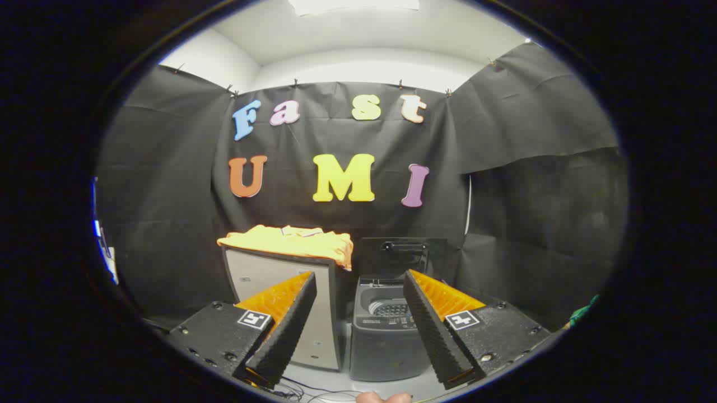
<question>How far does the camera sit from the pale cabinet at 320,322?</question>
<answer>0.423 meters</answer>
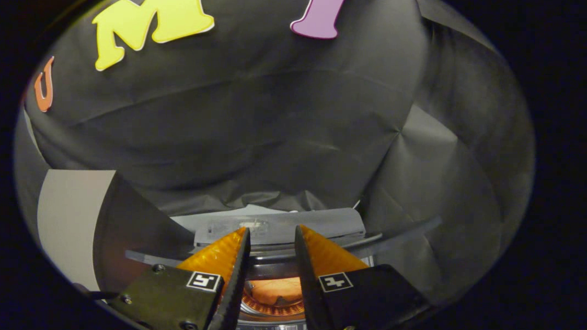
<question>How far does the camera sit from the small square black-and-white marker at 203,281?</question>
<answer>0.057 meters</answer>
